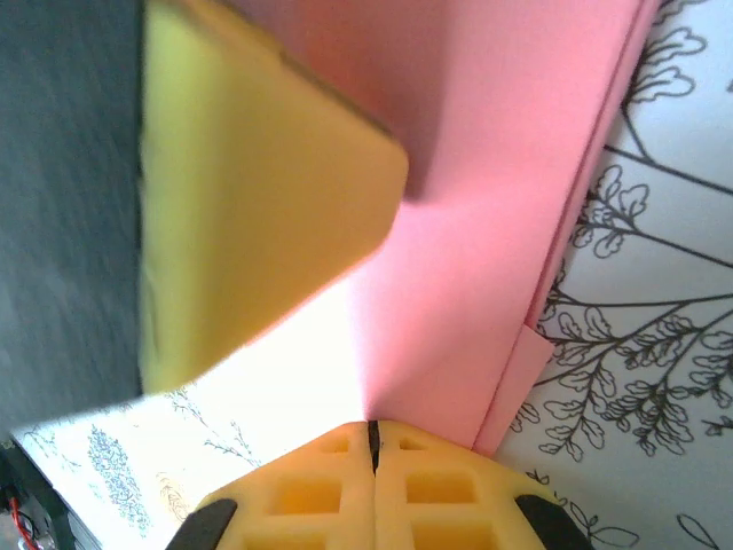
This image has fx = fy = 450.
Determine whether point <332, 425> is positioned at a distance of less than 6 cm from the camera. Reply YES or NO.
NO
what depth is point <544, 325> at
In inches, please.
Approx. 2.6 in
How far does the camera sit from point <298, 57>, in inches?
Approx. 3.0 in
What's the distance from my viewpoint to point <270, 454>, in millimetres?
Approx. 122 mm
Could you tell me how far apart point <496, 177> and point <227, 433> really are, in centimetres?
Approx. 11.2 cm
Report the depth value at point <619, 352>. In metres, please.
Approx. 0.061 m
